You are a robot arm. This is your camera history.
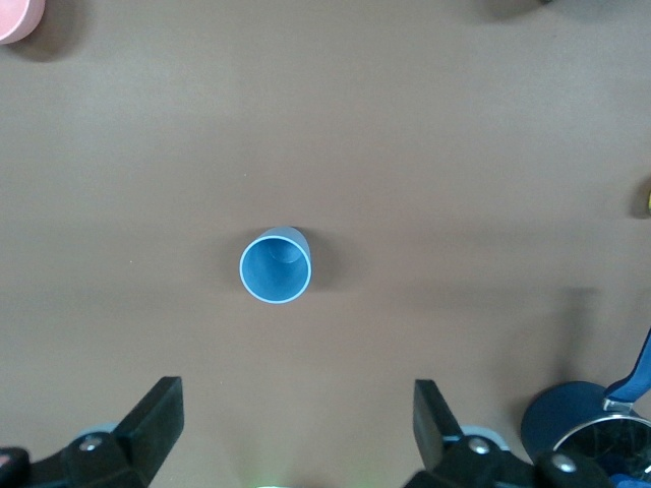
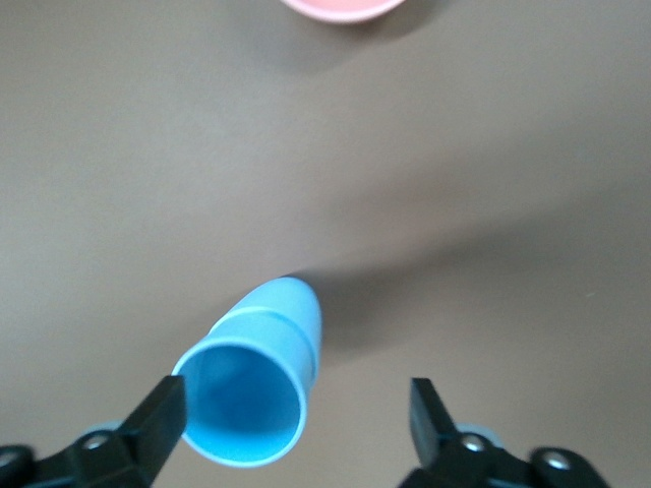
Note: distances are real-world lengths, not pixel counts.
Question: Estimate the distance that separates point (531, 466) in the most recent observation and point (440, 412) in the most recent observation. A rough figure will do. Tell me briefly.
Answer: About 28 mm, straight-line.

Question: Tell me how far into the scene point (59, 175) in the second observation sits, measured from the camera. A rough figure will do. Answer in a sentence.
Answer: I'd say 354 mm.

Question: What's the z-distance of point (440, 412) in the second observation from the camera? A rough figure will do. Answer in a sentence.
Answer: It's about 123 mm away.

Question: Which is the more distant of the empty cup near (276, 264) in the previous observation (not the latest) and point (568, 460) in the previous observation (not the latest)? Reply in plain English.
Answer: The empty cup near (276, 264) in the previous observation (not the latest).

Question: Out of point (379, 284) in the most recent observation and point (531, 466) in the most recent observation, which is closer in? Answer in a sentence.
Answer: The closer one is point (531, 466) in the most recent observation.

